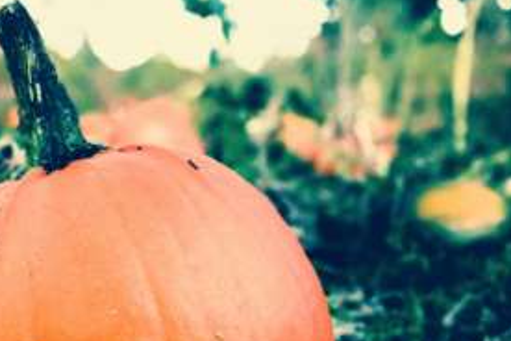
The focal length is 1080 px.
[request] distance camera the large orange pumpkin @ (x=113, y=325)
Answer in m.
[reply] approx. 0.564 m
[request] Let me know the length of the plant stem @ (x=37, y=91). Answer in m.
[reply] approx. 0.102 m
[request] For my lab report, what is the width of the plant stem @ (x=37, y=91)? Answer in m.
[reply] approx. 0.028 m
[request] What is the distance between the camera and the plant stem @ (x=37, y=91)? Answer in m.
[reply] approx. 0.649 m
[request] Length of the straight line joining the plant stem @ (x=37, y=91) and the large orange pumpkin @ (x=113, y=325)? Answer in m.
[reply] approx. 0.165 m
